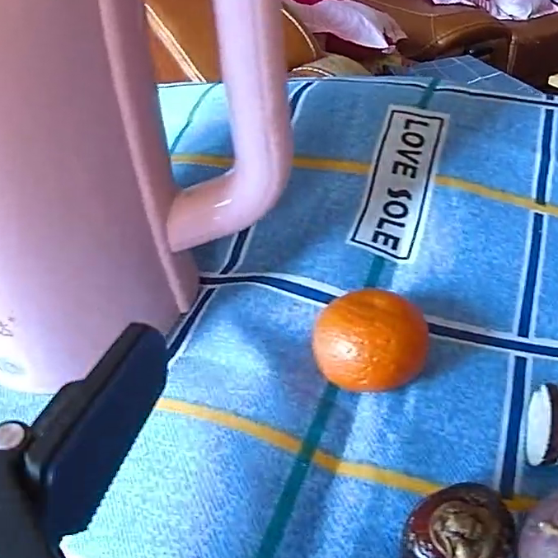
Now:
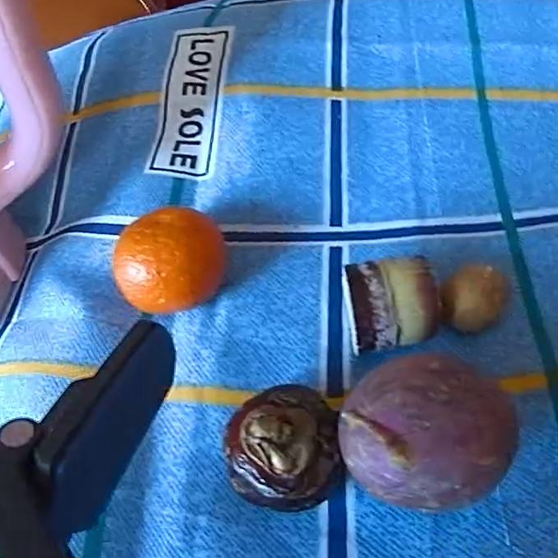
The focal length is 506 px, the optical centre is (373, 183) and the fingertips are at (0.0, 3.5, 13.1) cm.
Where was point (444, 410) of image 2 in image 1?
out of view
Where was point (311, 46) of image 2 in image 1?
[521, 154]
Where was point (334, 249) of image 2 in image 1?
[519, 359]
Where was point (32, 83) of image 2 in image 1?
[273, 130]
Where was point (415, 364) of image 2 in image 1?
out of view
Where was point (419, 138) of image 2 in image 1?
out of view
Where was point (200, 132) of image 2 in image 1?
[405, 215]
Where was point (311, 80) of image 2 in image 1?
[518, 188]
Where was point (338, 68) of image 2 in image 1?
[543, 182]
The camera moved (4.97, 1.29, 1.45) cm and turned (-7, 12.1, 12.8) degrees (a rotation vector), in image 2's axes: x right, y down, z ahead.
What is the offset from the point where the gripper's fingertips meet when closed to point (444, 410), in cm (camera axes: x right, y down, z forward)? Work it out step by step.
Same point in image 1: out of view, so can't triangulate
Estimated depth ≈ 11.5 cm
Right of the camera ≈ 1.8 cm
Down from the camera ≈ 5.6 cm
Offset = (right, down, depth) − fingertips = (1.8, 5.6, 11.5) − (0.0, 3.5, 13.1) = (1.8, 2.1, -1.6) cm
If I closed now, would that point be between the fingertips? maybe
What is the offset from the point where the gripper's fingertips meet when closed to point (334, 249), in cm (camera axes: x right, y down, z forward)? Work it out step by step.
Same point in image 1: (519, 359)
Lens distortion: too large to triangulate
Estimated depth ≈ 21.8 cm
Right of the camera = (x − centre x) × depth ÷ focal length = (334 − 373) × 21.8 ÷ 506 = -1.7 cm
Down from the camera = (y − centre y) × depth ÷ focal length = (249 − 183) × 21.8 ÷ 506 = 2.8 cm
Offset = (right, down, depth) − fingertips = (-1.7, 2.8, 21.8) − (0.0, 3.5, 13.1) = (-1.7, -0.7, 8.7) cm
If I closed now, would that point be between the fingertips? no
